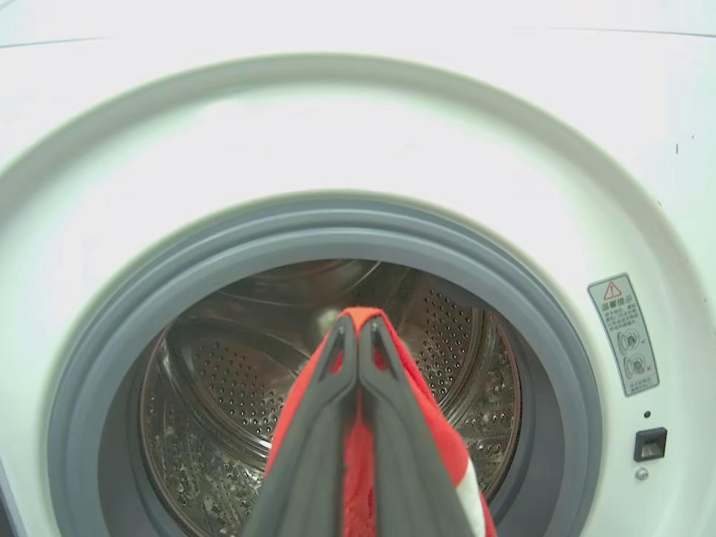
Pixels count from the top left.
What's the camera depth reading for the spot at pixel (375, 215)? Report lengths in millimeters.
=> approximately 161 millimeters
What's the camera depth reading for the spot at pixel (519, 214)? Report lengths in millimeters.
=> approximately 171 millimeters
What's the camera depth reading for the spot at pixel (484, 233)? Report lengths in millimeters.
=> approximately 172 millimeters
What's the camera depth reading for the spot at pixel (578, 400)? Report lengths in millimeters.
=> approximately 191 millimeters
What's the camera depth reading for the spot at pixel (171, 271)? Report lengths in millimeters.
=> approximately 157 millimeters
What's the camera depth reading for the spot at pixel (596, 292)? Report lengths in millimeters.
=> approximately 184 millimeters
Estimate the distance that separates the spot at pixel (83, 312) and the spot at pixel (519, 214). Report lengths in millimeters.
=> approximately 203 millimeters
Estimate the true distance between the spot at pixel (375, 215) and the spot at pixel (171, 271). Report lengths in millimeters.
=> approximately 90 millimeters
